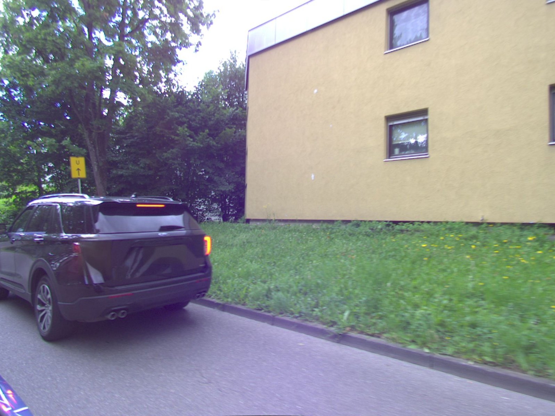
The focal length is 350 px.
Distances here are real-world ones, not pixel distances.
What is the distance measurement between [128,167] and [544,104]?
13.1 m

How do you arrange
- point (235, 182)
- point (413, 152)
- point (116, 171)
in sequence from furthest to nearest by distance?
point (235, 182)
point (116, 171)
point (413, 152)

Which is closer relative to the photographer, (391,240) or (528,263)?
(528,263)

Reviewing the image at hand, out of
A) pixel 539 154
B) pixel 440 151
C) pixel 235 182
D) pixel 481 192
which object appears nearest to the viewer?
pixel 539 154

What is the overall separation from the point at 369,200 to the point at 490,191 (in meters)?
2.66

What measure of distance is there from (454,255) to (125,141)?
15.0m

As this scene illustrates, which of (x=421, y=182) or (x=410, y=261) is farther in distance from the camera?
(x=421, y=182)

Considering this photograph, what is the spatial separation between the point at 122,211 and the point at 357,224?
265 inches

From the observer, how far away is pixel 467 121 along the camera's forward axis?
7.68m

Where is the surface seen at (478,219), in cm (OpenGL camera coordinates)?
(427, -24, -747)

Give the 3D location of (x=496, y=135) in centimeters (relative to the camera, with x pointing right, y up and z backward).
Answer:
(452, 145, -728)

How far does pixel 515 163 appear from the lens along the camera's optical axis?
7087 mm

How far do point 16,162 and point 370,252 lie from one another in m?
15.1

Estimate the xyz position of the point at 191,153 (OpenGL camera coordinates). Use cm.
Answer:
(-337, 209, -1348)

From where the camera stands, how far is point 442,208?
794 centimetres

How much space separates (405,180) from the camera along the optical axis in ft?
27.8

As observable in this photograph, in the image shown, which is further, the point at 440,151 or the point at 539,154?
the point at 440,151

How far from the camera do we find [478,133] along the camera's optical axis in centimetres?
751

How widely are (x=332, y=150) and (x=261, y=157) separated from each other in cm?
276

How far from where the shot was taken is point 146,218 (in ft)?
13.5

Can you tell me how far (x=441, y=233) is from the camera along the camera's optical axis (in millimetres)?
7286

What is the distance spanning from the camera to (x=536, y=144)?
22.6 feet

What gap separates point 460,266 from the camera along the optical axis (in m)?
5.42
